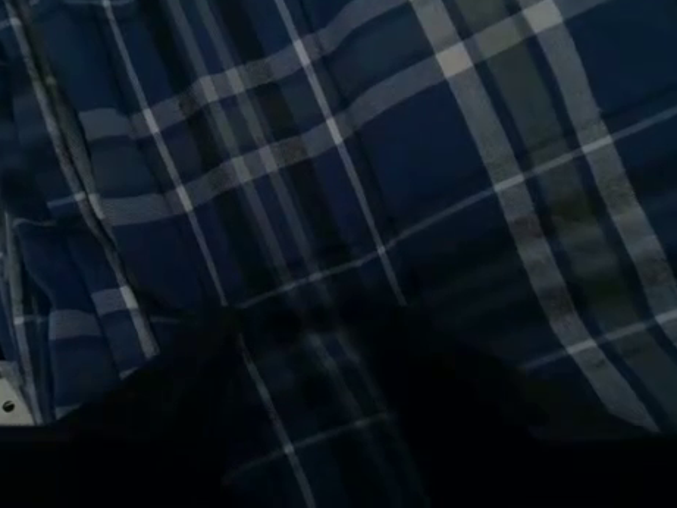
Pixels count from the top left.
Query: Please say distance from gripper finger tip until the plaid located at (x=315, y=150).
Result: Approximately 4.2 centimeters.
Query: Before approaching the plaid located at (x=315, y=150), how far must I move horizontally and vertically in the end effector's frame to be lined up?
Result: Right: 0.1 centimeters; up: 3.6 centimeters.
